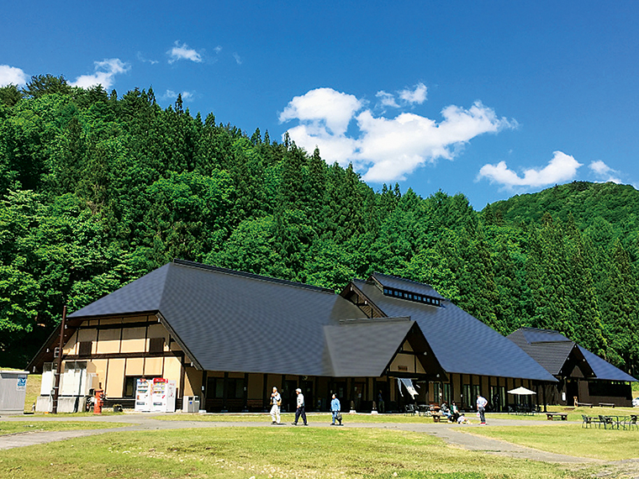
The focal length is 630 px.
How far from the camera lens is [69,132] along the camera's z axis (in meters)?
74.0

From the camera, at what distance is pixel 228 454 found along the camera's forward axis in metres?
16.0

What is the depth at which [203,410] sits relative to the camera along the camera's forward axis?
114 ft

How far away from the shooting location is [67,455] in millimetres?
15188

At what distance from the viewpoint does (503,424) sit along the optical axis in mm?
33375

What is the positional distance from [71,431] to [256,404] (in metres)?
17.9

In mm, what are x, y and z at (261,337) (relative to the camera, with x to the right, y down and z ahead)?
(-3636, 6185, 39781)

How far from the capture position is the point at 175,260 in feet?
147

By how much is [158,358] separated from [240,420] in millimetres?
8704

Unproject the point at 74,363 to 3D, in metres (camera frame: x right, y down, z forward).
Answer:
(-15.50, 7.84, 39.84)

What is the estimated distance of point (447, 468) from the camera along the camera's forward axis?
14656mm

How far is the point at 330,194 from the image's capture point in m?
78.7

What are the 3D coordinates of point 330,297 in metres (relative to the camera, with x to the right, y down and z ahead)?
(0.95, 4.82, 52.78)

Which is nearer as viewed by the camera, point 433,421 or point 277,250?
point 433,421

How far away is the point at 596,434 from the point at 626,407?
43.4m

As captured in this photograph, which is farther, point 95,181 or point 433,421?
point 95,181

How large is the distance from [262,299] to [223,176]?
31792 millimetres

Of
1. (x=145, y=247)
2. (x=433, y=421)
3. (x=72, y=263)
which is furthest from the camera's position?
(x=145, y=247)

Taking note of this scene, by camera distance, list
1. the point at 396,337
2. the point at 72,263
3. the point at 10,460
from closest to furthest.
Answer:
the point at 10,460
the point at 396,337
the point at 72,263

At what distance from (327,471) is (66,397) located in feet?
80.8

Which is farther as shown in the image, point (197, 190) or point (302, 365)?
point (197, 190)

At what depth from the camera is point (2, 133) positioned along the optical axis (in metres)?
64.8

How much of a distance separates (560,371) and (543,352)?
3.54 meters
